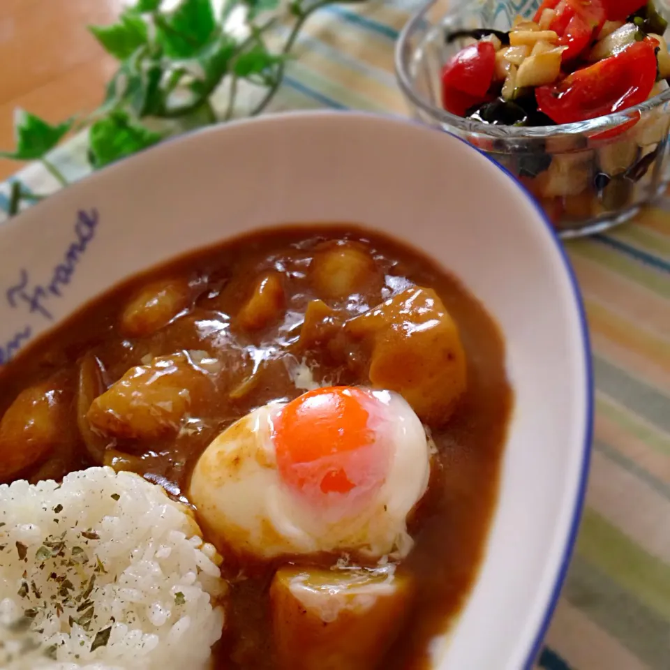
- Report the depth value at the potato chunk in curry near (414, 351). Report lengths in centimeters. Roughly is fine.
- Roughly 30 cm.
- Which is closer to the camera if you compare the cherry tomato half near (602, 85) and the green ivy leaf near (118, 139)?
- The cherry tomato half.
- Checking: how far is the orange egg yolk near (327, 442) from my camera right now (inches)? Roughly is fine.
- Roughly 11 in.
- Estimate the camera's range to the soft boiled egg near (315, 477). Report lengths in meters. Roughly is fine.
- Roughly 0.28 m.
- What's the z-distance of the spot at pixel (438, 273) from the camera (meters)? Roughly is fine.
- Roughly 0.34 m.
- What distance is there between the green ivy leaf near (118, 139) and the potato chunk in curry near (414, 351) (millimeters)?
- Roughly 154 mm.
